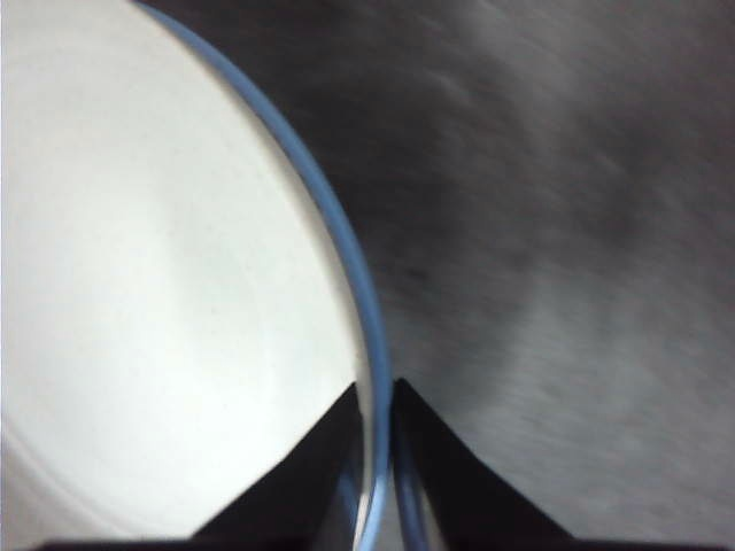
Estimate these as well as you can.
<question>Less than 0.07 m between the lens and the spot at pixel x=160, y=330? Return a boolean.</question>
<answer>False</answer>
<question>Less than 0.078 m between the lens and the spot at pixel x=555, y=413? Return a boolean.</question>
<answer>False</answer>
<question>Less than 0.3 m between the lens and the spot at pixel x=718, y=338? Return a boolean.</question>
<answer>True</answer>
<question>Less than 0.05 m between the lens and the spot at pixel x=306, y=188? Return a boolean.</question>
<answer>False</answer>
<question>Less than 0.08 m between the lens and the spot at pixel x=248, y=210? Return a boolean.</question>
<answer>False</answer>
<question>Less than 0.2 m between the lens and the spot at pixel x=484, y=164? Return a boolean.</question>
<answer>True</answer>
